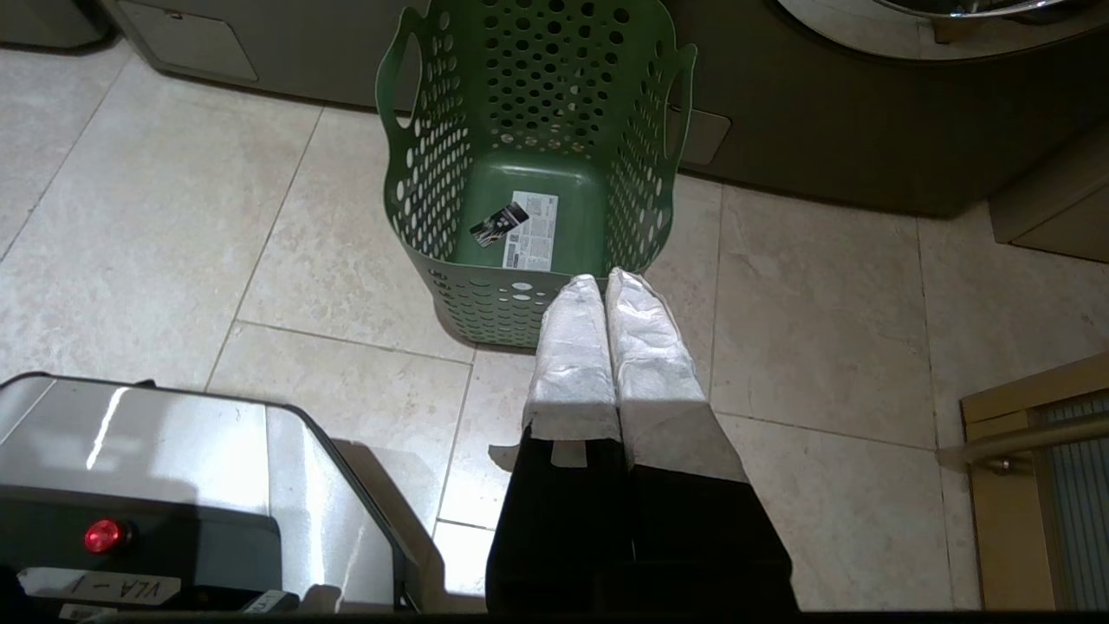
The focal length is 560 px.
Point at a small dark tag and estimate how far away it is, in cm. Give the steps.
Location: (498, 223)
Edges: (474, 240), (523, 209)
Span in pixels = sqrt((523 - 474)^2 + (240 - 209)^2) = 58 px
True span: about 9.4 cm
Distance = focal length * true span / span in pixels = 560 * 9.4 / 58 = 90.8 cm
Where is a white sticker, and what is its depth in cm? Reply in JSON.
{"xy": [531, 230], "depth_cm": 88.0}
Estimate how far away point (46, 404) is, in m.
0.47
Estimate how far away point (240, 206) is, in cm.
85.2
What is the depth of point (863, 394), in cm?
82.3
